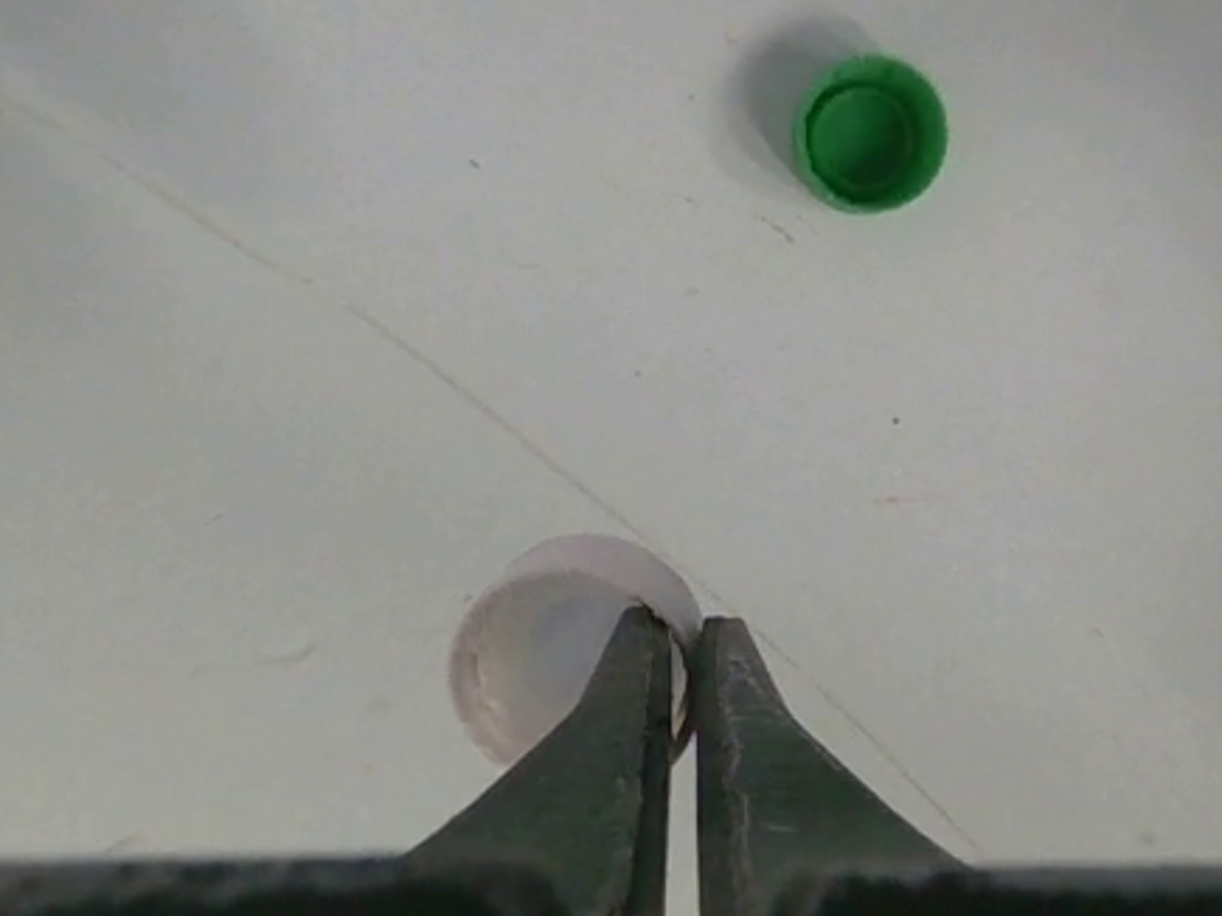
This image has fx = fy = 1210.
<question>what is distance between the white cap at x=537, y=625 and the green cap at x=869, y=133
Tell me briefly.</question>
<answer>Somewhere around 15.2 cm.</answer>
<question>Would a 2 cm slot accommodate the green cap at x=869, y=133 widthwise? True or false?</question>
<answer>false</answer>
<question>Find the depth of the white cap at x=537, y=625. Answer in a sentence.</question>
<answer>The camera is 13.6 cm from the white cap at x=537, y=625.</answer>
<question>What's the distance to the green cap at x=869, y=133 from the camera position? Tell me briefly.</question>
<answer>24.8 cm from the camera.</answer>
